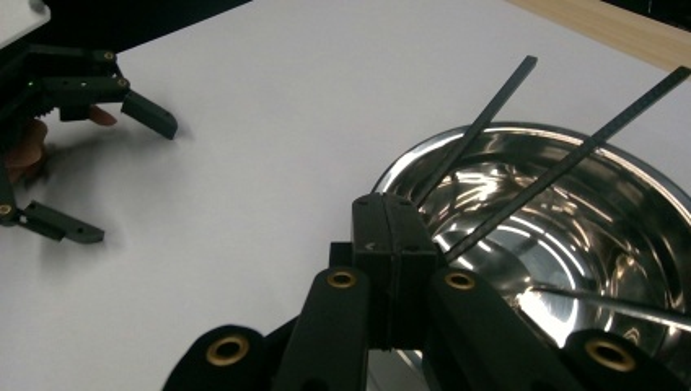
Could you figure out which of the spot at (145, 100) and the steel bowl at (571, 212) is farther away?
Between the spot at (145, 100) and the steel bowl at (571, 212), the one lying at greater depth is the spot at (145, 100).
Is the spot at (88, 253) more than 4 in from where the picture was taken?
yes
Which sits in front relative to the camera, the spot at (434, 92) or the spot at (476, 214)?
Between the spot at (434, 92) and the spot at (476, 214), the one more in the foreground is the spot at (476, 214).
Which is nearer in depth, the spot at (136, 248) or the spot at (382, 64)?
In this photo, of the spot at (136, 248) and the spot at (382, 64), the one closer to the camera is the spot at (136, 248).
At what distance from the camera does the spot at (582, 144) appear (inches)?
Relative to the camera, the spot at (582, 144) sits at a depth of 6 in.
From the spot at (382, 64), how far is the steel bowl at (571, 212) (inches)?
The straight-line distance between the spot at (382, 64) and the steel bowl at (571, 212) is 8 in.
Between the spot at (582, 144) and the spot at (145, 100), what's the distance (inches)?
Going straight from the spot at (582, 144) to the spot at (145, 100) covers 11 in.
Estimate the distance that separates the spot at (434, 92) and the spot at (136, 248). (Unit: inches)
In the real scene, the spot at (434, 92) and the spot at (136, 248) are separated by 10 in, point to point.
